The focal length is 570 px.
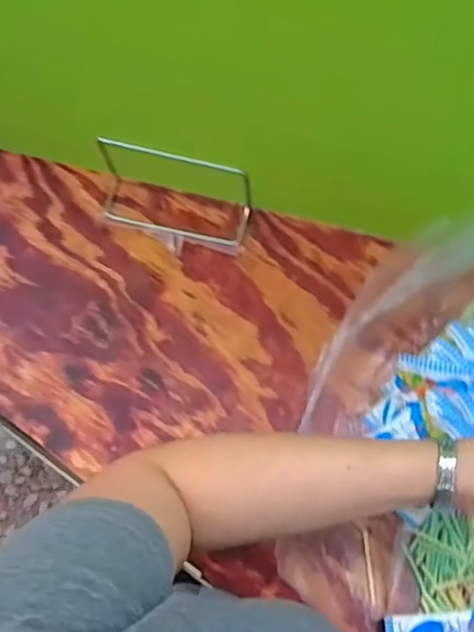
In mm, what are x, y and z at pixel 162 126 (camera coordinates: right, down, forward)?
(-119, -312, 984)

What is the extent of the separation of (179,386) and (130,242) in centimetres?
16.6

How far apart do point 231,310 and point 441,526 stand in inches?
11.46

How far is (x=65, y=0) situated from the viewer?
0.83 metres

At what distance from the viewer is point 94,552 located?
11.21 inches

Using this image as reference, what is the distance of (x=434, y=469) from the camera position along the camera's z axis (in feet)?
1.16

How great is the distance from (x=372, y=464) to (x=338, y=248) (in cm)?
29.5

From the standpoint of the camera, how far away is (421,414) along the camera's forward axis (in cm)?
48.6

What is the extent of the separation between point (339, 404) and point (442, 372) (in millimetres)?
105

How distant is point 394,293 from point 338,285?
12.6 centimetres

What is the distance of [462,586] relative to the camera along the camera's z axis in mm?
470

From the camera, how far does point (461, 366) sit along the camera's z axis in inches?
19.17

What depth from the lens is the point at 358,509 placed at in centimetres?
35.8

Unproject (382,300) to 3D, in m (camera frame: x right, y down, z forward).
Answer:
(0.124, -0.012, 0.470)

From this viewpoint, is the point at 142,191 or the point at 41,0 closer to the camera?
the point at 142,191

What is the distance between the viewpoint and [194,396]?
56.1 centimetres

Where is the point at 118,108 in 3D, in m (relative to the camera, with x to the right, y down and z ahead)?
(-0.182, -0.325, 0.946)

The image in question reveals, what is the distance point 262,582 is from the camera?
1.665 feet

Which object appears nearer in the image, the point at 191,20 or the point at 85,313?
the point at 85,313

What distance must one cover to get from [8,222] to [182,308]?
0.21m

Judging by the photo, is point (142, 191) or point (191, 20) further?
point (191, 20)

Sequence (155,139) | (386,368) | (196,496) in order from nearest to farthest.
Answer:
(196,496)
(386,368)
(155,139)

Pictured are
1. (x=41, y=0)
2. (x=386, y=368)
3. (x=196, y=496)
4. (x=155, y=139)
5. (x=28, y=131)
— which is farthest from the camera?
(x=155, y=139)
